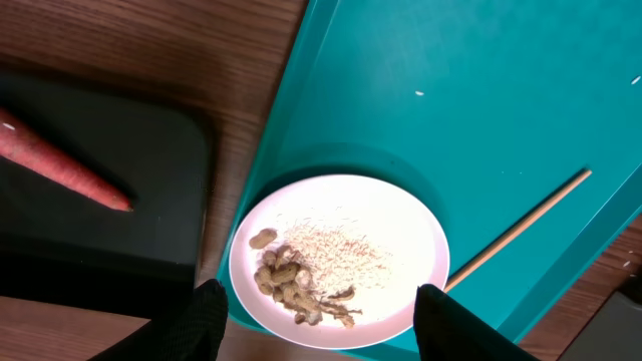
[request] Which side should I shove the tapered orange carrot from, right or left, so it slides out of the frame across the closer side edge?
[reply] right
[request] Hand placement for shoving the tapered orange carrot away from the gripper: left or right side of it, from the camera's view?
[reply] right
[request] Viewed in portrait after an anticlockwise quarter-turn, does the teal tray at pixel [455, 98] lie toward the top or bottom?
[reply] top
